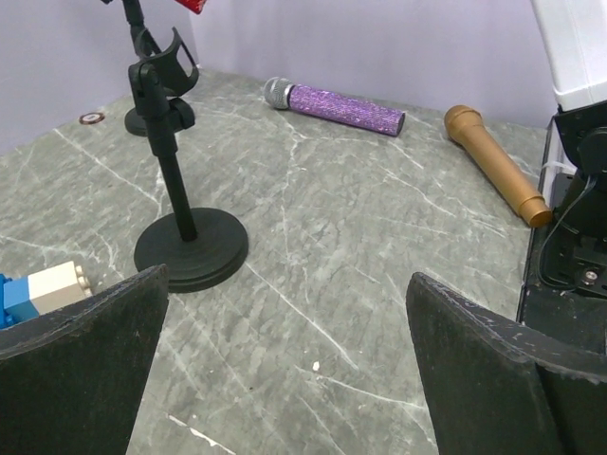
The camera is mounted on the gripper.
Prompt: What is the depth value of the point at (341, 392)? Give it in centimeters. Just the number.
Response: 30.3

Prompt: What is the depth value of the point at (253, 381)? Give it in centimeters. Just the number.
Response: 31.2

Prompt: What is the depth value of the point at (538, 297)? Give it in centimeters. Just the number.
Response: 36.6

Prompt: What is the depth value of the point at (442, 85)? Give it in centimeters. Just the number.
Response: 69.2

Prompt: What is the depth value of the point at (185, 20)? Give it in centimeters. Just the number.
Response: 84.6

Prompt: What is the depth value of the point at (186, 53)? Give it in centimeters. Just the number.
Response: 35.4

